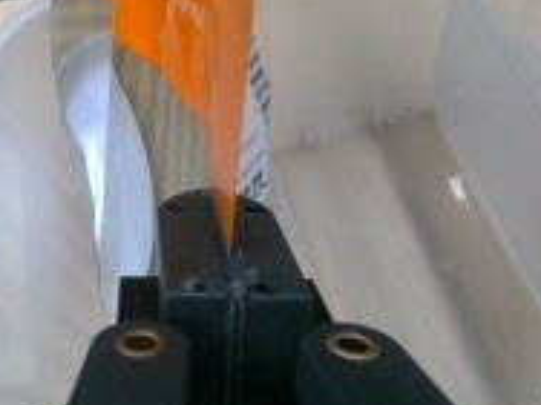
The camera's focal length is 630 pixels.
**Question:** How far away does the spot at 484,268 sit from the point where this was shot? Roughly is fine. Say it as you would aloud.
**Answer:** Twenty-two centimetres.

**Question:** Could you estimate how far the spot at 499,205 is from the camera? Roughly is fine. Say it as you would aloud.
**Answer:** Twenty-two centimetres.

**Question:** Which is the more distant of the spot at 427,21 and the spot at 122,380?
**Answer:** The spot at 427,21.

